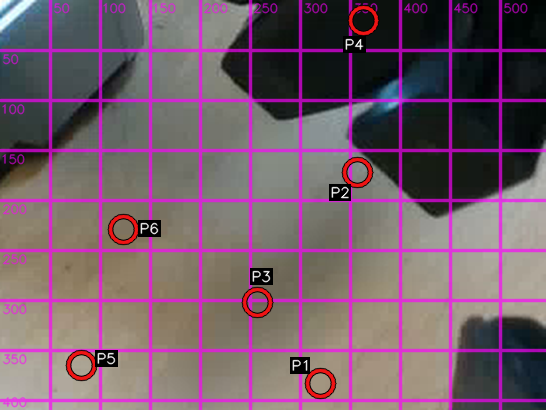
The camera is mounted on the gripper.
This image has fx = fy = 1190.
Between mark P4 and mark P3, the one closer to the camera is mark P4.
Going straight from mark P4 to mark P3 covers 6.8 inches.
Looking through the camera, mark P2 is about 17.1 inches away.
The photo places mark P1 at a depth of 14.5 inches.
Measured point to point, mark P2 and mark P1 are 3.7 inches apart.
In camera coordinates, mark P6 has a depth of 15.8 inches.
